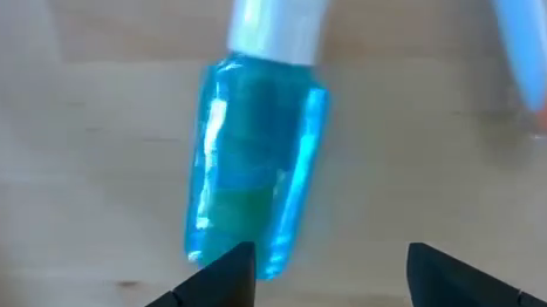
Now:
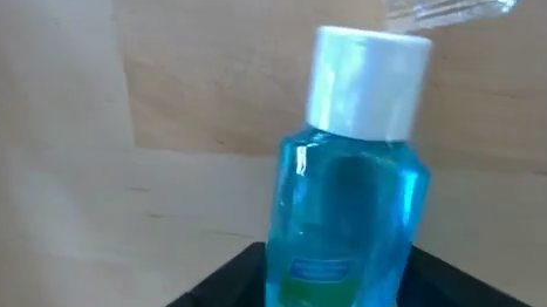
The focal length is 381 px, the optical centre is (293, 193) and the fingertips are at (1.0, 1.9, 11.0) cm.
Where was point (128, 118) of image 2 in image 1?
[52, 33]
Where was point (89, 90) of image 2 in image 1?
[14, 8]
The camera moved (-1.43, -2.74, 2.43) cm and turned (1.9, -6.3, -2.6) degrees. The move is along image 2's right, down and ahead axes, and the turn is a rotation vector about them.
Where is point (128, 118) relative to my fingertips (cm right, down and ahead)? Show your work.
Match in image 1: (52, 33)
Lens distortion: small
With the camera's turn undone = (52, 33) rotated by (-1.9, 6.3, 2.6) degrees = (116, 47)
Disparity in y = 47 − 118 = -71 px
Pixels from centre = 47 − 193 = -146 px
Depth = (focal length × move down − pixels from centre × move ahead) ÷ disparity = (381 × (-2.74) − (-146) × 2.43) ÷ (-71) = (-1043.94 − (-354.78)) ÷ (-71) = -689.16 ÷ (-71) = 9.7 cm
Right of the camera = (x − centre x) × depth ÷ focal length = (128 − 293) × 9.7 ÷ 381 = -4.2 cm
Down from the camera = (y − centre y) × depth ÷ focal length = (118 − 193) × 9.7 ÷ 381 = -1.9 cm
From the fingertips = (right, down, depth) − fingertips = (-4.2, -1.9, 9.7) − (1.0, 1.9, 11.0) = (-5.2, -3.8, -1.3) cm
Between the fingers? no
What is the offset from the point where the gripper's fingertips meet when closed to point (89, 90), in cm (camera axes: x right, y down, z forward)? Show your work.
Match in image 1: (14, 8)
Lens distortion: small
With the camera's turn undone = (14, 8) rotated by (-1.9, 6.3, 2.6) degrees = (85, 25)
Disparity in y = 25 − 90 = -65 px
Pixels from centre = 25 − 193 = -168 px
Depth = (focal length × move down − pixels from centre × move ahead) ÷ disparity = (381 × (-2.74) − (-168) × 2.43) ÷ (-65) = (-1043.94 − (-408.24)) ÷ (-65) = -635.7 ÷ (-65) = 9.8 cm
Right of the camera = (x − centre x) × depth ÷ focal length = (89 − 293) × 9.8 ÷ 381 = -5.2 cm
Down from the camera = (y − centre y) × depth ÷ focal length = (90 − 193) × 9.8 ÷ 381 = -2.6 cm
From the fingertips = (right, down, depth) − fingertips = (-5.2, -2.6, 9.8) − (1.0, 1.9, 11.0) = (-6.2, -4.5, -1.2) cm
Between the fingers? no
